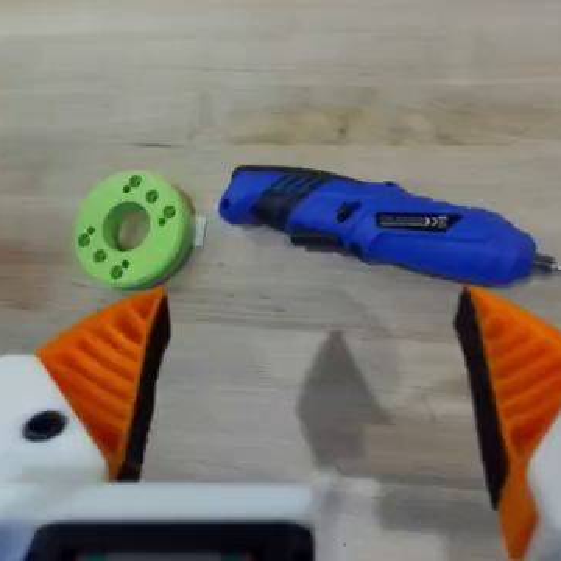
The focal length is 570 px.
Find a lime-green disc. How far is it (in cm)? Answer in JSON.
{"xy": [130, 231], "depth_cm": 43.1}
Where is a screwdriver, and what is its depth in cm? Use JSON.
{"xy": [377, 231], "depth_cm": 33.3}
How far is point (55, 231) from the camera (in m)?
0.450
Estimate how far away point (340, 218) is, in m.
0.341
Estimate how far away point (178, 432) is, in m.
0.396
